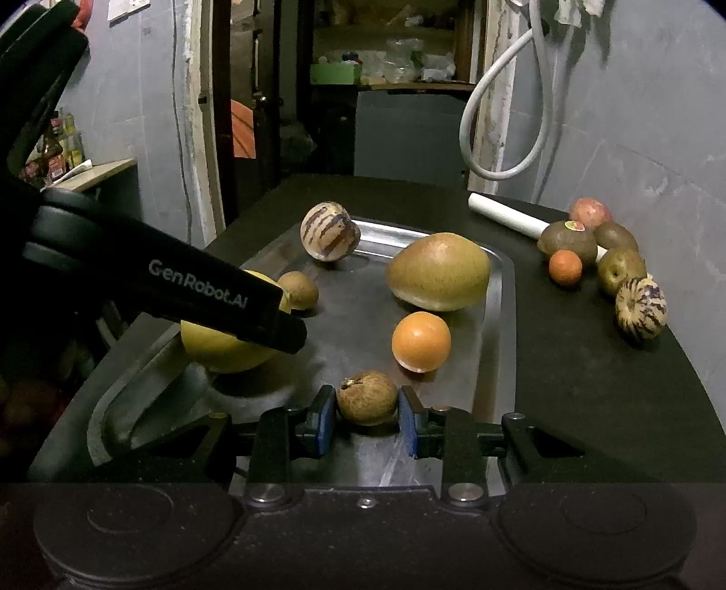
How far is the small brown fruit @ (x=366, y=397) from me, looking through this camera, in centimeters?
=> 13.7
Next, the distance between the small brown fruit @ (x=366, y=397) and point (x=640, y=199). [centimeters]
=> 40.9
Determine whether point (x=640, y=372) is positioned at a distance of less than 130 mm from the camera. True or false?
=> False.
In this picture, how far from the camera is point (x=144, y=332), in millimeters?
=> 207
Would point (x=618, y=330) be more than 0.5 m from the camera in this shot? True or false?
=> False.
